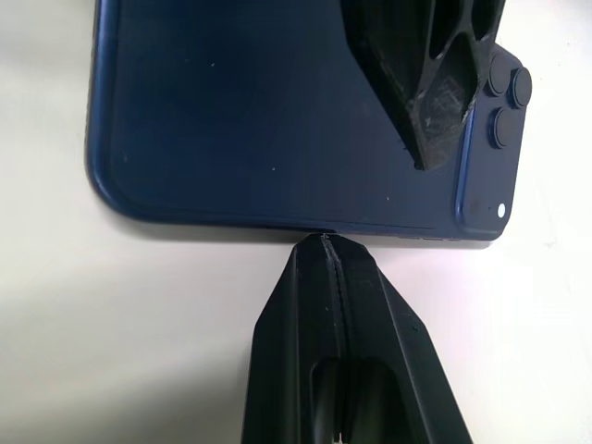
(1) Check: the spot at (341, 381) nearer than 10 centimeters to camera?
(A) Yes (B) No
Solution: (A) Yes
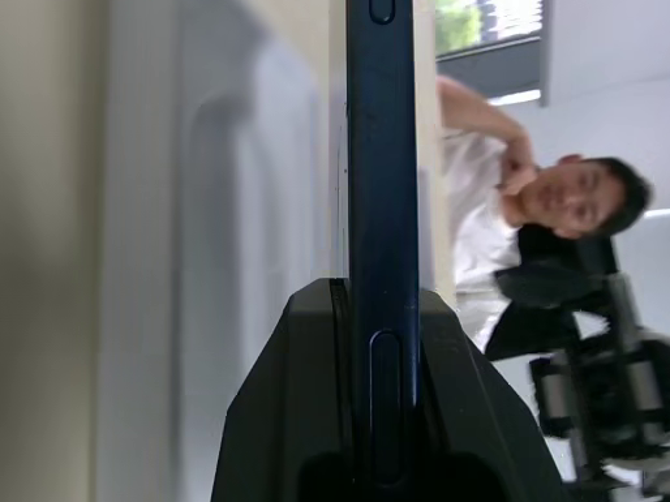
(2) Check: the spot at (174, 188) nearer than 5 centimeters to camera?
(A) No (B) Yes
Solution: (A) No
